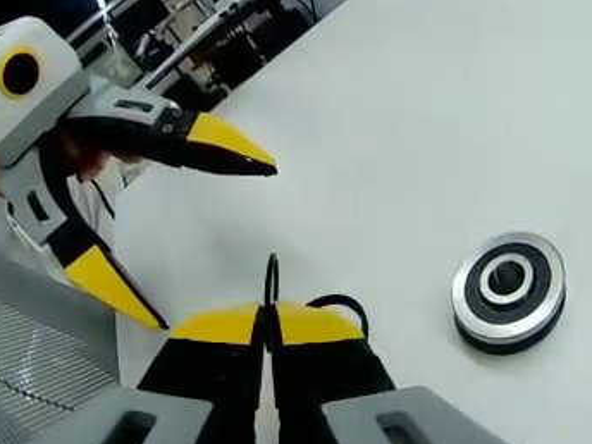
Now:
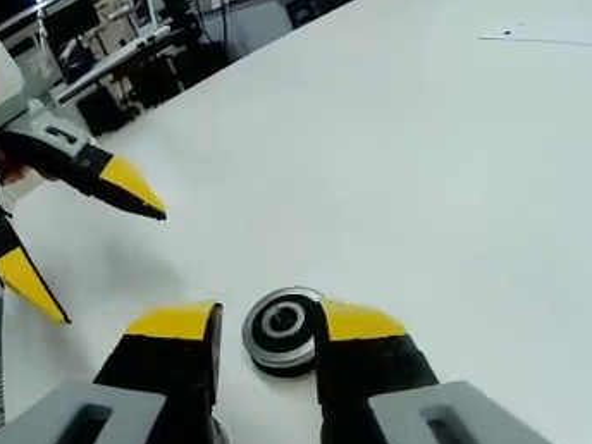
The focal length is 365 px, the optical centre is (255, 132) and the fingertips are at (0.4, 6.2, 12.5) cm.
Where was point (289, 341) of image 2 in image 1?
[516, 307]
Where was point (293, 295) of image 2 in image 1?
[511, 243]
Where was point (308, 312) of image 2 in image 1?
[536, 266]
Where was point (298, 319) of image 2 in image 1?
[526, 276]
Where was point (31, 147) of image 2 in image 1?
[100, 126]
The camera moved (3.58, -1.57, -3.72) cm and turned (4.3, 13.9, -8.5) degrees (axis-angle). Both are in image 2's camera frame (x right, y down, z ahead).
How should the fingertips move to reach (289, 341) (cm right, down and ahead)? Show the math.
In image 1: (516, 307)
Lens distortion: too large to triangulate
Depth by eye ≈ 13.2 cm
Right of the camera ≈ 1.4 cm
Down from the camera ≈ 8.6 cm
From the fingertips = (right, down, depth) - fingertips = (1.4, 8.6, 13.2) - (0.4, 6.2, 12.5) = (1.0, 2.4, 0.7) cm
Would the fingertips close on that exact spot? no
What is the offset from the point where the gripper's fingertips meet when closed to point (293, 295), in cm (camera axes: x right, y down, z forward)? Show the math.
In image 1: (511, 243)
Lens distortion: too large to triangulate
Depth by eye ≈ 15.2 cm
Right of the camera ≈ 1.7 cm
Down from the camera ≈ 7.4 cm
From the fingertips = (right, down, depth) - fingertips = (1.7, 7.4, 15.2) - (0.4, 6.2, 12.5) = (1.3, 1.2, 2.7) cm
Would the fingertips close on that exact spot? no
